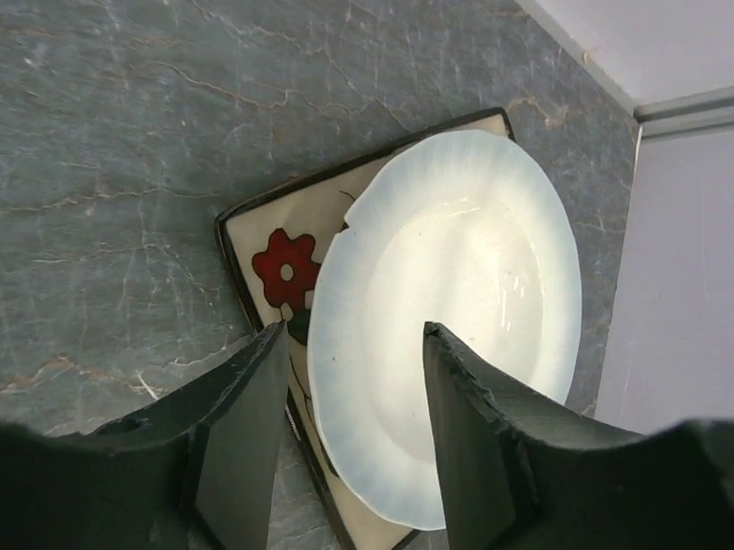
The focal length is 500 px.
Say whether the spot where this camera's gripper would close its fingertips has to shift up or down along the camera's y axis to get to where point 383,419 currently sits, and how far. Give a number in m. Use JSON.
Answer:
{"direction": "down", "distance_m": 0.054}

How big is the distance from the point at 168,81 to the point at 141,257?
0.08 meters

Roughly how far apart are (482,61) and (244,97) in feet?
0.59

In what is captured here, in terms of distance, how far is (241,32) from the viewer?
229 mm

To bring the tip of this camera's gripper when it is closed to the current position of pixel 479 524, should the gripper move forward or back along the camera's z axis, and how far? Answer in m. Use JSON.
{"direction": "back", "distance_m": 0.072}

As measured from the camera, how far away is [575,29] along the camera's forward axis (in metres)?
0.40

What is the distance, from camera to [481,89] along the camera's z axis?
333mm

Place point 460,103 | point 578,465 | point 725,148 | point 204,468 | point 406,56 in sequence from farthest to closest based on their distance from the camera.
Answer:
1. point 725,148
2. point 460,103
3. point 406,56
4. point 204,468
5. point 578,465

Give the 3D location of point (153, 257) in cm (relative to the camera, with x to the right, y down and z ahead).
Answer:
(-9.1, -0.8, 21.0)

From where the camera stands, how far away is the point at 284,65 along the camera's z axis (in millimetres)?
244

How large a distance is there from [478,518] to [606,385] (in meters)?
0.45

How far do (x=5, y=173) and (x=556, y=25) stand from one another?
1.260ft

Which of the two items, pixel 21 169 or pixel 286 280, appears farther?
pixel 286 280

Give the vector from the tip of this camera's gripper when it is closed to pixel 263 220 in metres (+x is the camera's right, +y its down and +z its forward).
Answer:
(-0.043, -0.041, 0.071)

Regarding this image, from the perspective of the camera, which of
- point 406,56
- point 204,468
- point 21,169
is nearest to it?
point 204,468

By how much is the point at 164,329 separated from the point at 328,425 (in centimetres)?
8.2

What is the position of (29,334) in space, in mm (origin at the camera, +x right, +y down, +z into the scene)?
(-128, 22, 184)

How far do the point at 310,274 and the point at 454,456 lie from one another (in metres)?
0.16

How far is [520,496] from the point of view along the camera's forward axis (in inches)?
2.29

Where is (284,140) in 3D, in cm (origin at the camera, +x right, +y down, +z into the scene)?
(-4.1, -6.7, 24.5)

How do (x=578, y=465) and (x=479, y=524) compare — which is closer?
(x=578, y=465)

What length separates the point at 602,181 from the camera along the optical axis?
1.439ft

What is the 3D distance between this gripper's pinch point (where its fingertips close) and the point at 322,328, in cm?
5.7

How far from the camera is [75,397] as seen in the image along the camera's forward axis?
0.19 meters

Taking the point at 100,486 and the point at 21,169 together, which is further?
the point at 21,169

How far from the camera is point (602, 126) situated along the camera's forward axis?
0.43 meters

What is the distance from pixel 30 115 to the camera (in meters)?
0.18
